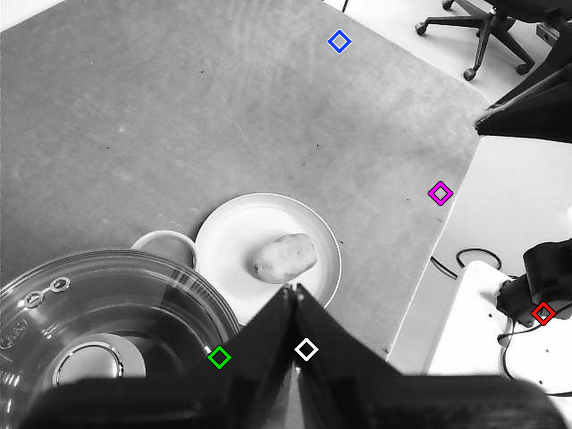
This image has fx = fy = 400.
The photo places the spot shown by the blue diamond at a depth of 33.4 in.
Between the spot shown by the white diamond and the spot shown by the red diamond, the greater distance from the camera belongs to the spot shown by the red diamond.
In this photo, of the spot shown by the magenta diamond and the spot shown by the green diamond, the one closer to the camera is the spot shown by the green diamond.
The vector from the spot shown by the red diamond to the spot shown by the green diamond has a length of 24.1 in.
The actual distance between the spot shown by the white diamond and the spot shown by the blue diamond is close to 33.6 in.
